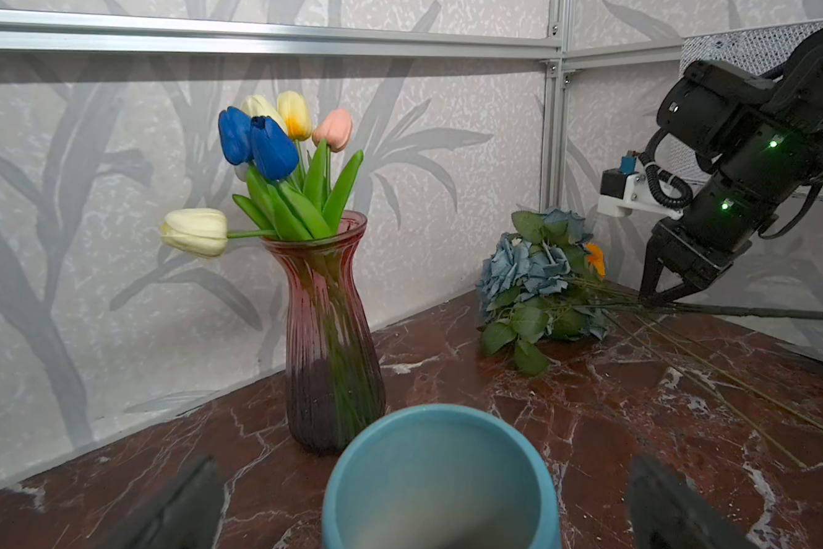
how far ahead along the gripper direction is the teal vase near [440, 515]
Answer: 3.9 centimetres
